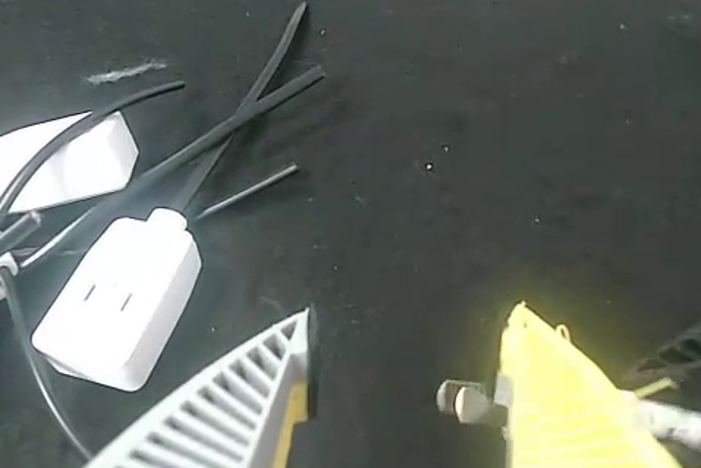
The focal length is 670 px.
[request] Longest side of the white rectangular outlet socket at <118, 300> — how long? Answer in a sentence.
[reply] The overall length of the white rectangular outlet socket at <118, 300> works out to 2.2in.
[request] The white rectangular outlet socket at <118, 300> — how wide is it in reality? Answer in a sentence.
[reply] The width of the white rectangular outlet socket at <118, 300> is 1.3in.
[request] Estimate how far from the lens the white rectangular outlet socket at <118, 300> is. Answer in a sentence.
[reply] The depth of the white rectangular outlet socket at <118, 300> is 7.6in.
